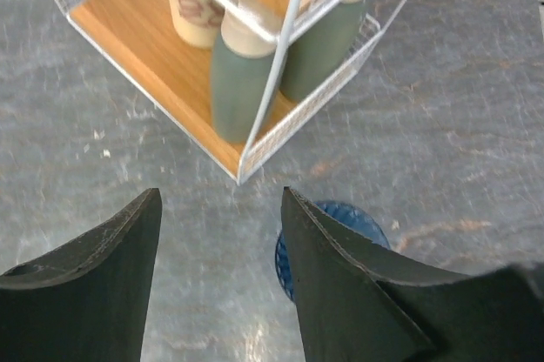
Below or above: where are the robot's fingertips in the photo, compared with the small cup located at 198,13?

below

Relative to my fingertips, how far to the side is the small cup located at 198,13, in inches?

left 0.9in

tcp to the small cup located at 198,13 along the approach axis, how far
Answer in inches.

10.4in

